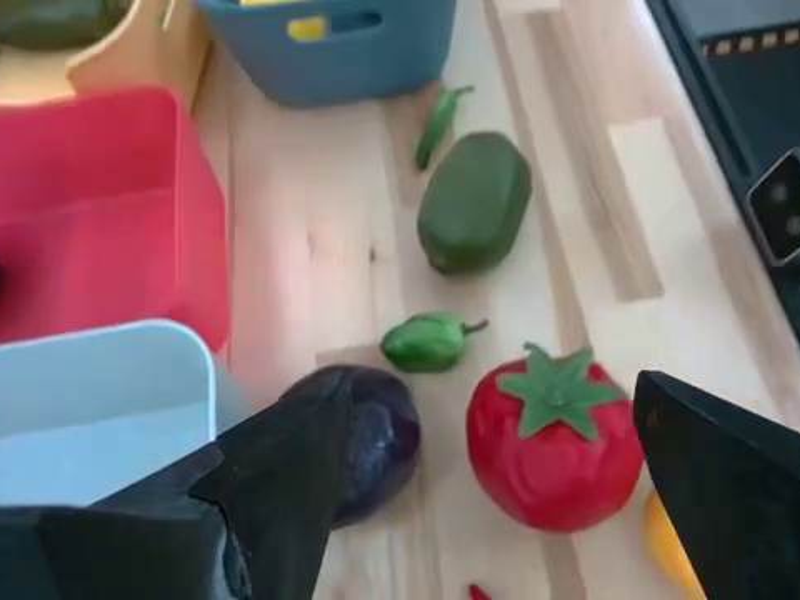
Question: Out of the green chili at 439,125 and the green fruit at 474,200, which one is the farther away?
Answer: green chili

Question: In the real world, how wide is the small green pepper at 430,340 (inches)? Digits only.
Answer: 1.1

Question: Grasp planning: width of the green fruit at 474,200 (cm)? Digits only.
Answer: 4.7

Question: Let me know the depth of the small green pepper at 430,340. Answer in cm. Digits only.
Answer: 24.6

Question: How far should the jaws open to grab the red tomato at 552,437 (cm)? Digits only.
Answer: 6.3

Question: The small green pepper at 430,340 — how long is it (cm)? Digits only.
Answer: 3.9

